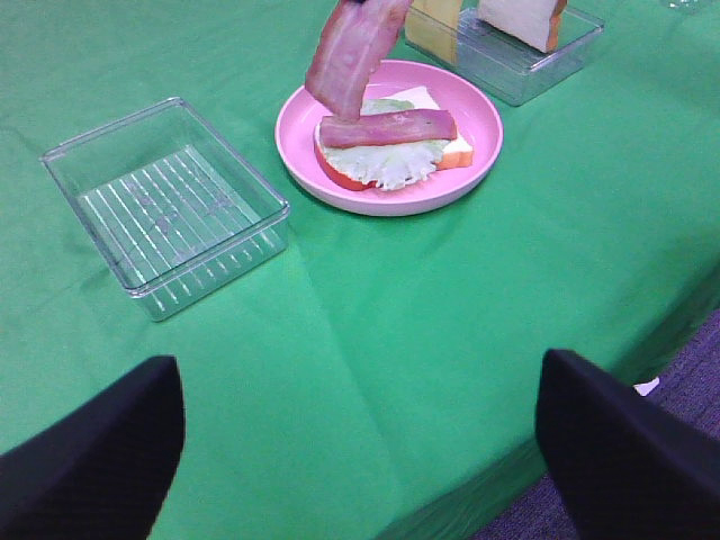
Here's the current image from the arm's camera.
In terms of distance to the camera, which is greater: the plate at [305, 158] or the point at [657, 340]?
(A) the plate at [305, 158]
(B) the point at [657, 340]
(A) the plate at [305, 158]
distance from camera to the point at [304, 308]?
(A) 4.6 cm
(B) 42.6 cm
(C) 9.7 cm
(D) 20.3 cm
(B) 42.6 cm
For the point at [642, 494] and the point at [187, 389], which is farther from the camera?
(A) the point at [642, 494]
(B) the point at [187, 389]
(B) the point at [187, 389]
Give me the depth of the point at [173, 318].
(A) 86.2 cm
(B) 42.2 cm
(B) 42.2 cm
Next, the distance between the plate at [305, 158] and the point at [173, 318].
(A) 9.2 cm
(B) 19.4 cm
(B) 19.4 cm
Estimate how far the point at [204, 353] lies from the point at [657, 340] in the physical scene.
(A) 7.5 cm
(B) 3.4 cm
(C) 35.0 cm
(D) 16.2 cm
(C) 35.0 cm
